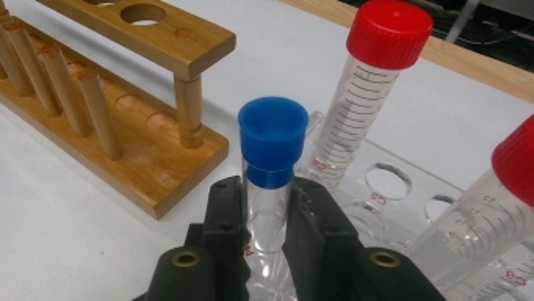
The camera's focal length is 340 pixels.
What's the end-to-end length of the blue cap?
0.7 inches
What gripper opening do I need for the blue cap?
0.5 inches
